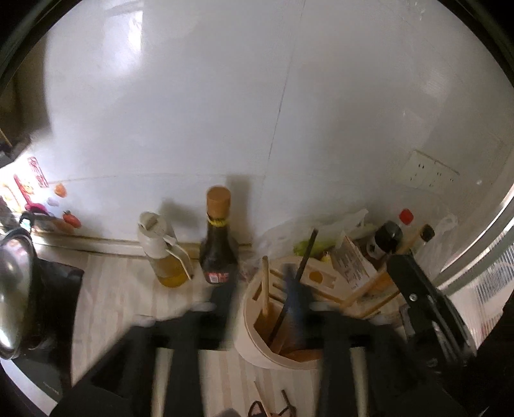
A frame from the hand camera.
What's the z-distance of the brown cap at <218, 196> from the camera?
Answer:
24.4 cm
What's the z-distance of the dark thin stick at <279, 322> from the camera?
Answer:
19.0 cm
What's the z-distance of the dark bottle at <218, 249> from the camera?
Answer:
31.1 cm
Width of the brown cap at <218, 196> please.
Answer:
3.0 cm
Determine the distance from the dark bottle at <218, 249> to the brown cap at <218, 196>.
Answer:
10.4 cm
